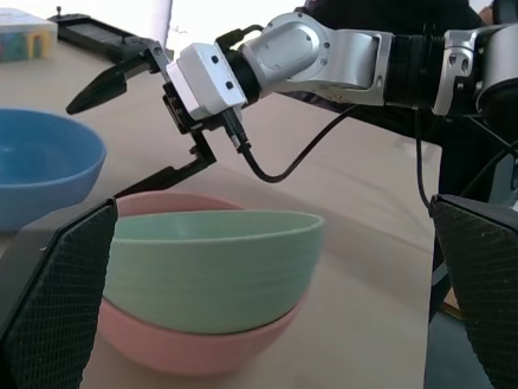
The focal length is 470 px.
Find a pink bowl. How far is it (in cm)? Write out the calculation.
Pixel: (162, 350)
Edges: (104, 338), (279, 335)
Size in the image = √((279 − 104)² + (338 − 335)²) = 175 px
True size ≈ 8.4 cm
Distance from the camera = focal length × true size / size in the image = 470 × 8.4 / 175 = 22.6 cm
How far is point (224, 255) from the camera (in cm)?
19.2
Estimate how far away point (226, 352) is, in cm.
21.6
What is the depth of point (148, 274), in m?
0.194
